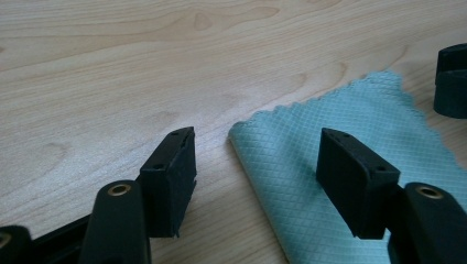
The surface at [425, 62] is 0 millimetres above the table.
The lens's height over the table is 111 millimetres.
